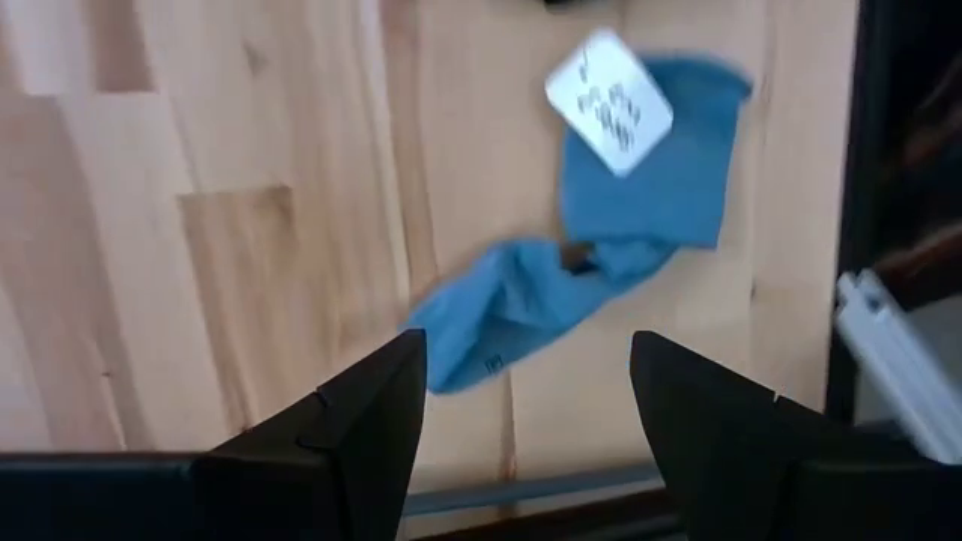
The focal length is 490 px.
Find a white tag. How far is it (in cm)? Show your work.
Position in the image: (609, 102)
Endpoints: (570, 55), (653, 146)
Span in the image = √((653 - 570)² + (146 - 55)²) = 123 px
True span ≈ 5.5 cm
Distance = focal length × true span / span in the image = 490 × 5.5 / 123 = 21.9 cm
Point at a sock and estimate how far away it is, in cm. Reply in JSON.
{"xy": [594, 256], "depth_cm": 23.1}
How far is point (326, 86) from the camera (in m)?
0.210
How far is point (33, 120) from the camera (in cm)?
18.7
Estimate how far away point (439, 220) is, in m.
0.232
